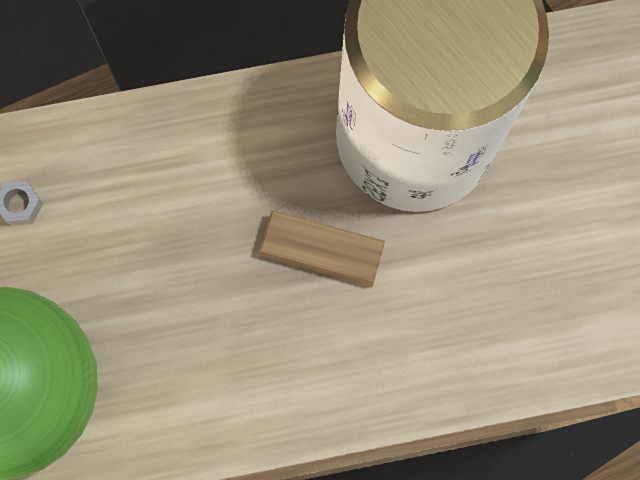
**Given the nut at pixel (28, 212) and the can at pixel (433, 93), return the one farther from the camera.**
Looking at the nut at pixel (28, 212) and the can at pixel (433, 93), the one further back is the nut.

**I need to know: is the block at pixel (322, 248) over 40 cm from the camera? (Y/N)**
Y

**please estimate depth for the point at (607, 188)**
The distance from the camera to the point at (607, 188) is 50.0 cm.

**Which is further into the scene, the point at (305, 61) or the point at (411, 456)?**
Of the point at (305, 61) and the point at (411, 456), the one farther from the camera is the point at (411, 456).

**Looking at this photo, would you say the point at (343, 470) is nearer to the camera than the point at (102, 394)? (Y/N)**
N

**Along the viewing direction, how far away is the point at (383, 318)?**
Relative to the camera, the point at (383, 318) sits at a depth of 48.8 cm.

**what is distance of the point at (201, 453) to the camera**
The z-distance from the camera to the point at (201, 453) is 47.6 cm.

